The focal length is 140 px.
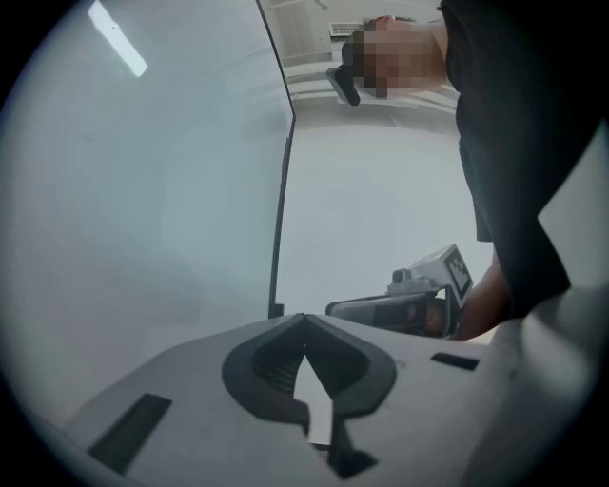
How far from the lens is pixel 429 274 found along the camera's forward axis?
0.138m

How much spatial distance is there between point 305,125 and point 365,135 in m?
0.659

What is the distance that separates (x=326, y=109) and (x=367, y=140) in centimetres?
80.6

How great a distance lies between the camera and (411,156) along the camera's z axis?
3.257 ft

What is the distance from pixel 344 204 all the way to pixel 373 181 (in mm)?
308

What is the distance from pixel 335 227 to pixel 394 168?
2.396 feet

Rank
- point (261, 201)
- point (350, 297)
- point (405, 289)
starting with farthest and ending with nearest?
point (350, 297) → point (261, 201) → point (405, 289)

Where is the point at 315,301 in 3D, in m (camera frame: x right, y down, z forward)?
(0.058, 0.336, 0.778)

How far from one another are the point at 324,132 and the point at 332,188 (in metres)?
0.755

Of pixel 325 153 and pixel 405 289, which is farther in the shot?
pixel 325 153

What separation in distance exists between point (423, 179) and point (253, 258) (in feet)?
4.453

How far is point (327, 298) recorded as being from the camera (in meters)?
0.774

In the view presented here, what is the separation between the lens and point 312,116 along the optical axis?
53.85 inches

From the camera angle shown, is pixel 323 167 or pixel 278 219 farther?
pixel 323 167

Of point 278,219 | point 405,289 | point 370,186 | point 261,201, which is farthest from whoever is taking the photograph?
point 370,186

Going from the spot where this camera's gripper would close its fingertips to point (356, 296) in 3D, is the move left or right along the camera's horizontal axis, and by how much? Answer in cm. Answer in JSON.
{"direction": "right", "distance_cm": 27.8}

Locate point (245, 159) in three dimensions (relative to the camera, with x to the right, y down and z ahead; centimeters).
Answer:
(-8.7, -12.3, 18.5)

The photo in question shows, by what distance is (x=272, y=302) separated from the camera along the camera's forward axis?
25.4cm

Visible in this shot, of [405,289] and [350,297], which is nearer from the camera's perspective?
[405,289]

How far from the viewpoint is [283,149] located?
1.059 feet

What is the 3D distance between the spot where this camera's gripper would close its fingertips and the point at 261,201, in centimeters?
19.2

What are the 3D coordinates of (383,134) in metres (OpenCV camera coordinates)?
(0.783, -1.081, 1.122)

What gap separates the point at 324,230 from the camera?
90.2 centimetres

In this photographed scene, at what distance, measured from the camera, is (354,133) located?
117.0 centimetres

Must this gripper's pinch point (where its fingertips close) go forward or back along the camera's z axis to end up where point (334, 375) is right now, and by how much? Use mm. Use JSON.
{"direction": "back", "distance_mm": 37}

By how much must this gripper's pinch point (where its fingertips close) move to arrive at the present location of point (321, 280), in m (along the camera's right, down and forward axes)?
(0.084, 0.162, 0.702)

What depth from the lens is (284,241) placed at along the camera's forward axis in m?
0.925
